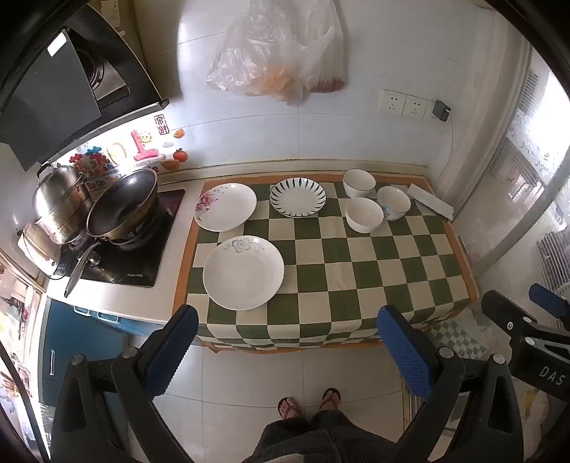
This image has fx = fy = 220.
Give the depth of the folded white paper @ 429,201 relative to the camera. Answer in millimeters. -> It's 666 millimeters away.
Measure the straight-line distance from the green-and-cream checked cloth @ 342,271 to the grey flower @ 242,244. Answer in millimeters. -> It's about 275 millimeters.
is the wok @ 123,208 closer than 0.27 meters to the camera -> Nope.
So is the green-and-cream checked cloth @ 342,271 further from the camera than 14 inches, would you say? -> Yep.
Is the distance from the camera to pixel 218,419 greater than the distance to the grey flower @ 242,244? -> Yep.
